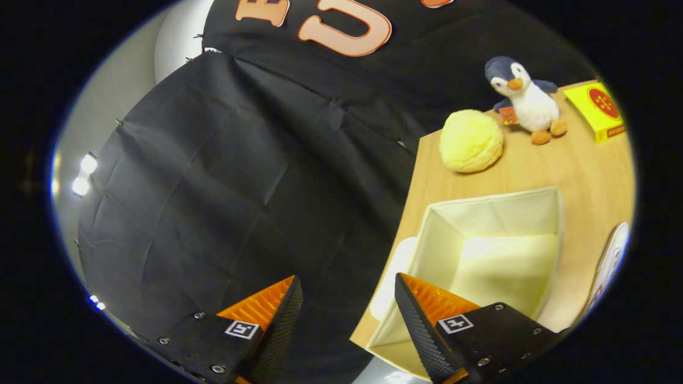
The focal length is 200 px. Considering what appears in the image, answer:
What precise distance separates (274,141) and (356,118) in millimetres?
371

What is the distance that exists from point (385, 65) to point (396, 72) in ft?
0.166

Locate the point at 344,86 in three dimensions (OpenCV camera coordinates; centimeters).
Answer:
(1.1, -51.4, 74.2)

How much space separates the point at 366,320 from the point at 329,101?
0.937 m

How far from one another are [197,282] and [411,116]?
124.1 centimetres

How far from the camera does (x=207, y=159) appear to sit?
0.677 metres

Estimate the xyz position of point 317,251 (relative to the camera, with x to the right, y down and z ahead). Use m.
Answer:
(-0.104, 0.286, 0.809)

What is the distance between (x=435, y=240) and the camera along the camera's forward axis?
0.260 m

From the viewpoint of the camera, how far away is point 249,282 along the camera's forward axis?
68.7 centimetres

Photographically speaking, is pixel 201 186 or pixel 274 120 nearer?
pixel 201 186

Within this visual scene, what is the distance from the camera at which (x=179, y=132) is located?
0.626 metres

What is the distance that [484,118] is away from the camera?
0.323m

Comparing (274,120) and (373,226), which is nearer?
(274,120)

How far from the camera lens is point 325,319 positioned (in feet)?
2.575

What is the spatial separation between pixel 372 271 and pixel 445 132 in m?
0.790

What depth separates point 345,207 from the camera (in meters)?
0.869

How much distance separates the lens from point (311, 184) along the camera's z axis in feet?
2.696

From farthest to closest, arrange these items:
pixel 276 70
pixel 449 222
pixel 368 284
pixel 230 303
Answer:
pixel 368 284 > pixel 276 70 > pixel 230 303 > pixel 449 222

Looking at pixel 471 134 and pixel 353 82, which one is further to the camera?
pixel 353 82

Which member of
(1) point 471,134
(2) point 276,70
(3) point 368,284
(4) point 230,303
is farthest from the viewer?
(3) point 368,284

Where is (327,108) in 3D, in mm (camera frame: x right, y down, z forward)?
(-62, -420, 808)

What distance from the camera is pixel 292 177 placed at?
0.795 metres

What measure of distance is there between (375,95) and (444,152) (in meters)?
0.513
